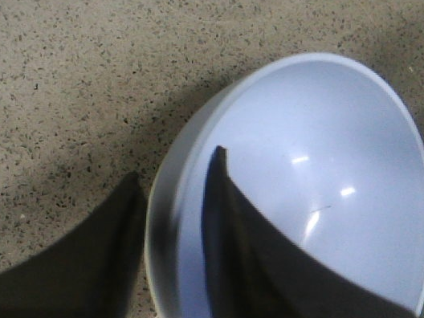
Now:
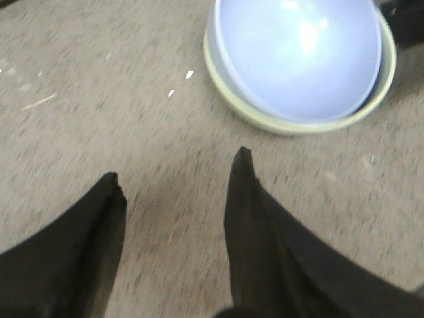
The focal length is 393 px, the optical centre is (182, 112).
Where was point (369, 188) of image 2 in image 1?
out of view
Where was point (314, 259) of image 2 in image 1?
on the gripper
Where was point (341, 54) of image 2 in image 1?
[367, 234]
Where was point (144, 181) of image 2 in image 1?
out of view
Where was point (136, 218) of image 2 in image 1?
out of view
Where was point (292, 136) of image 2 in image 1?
out of view
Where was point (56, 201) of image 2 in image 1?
out of view
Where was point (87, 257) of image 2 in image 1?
on the gripper
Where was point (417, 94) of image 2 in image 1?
out of view
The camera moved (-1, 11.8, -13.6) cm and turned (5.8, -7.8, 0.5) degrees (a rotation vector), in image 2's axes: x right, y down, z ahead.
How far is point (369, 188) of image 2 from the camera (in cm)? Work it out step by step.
In image 1: out of view, so can't triangulate
Depth by eye: about 29.8 cm
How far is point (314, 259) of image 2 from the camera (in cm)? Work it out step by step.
In image 1: it moves with the camera, so can't triangulate
Depth by eye: about 7.6 cm
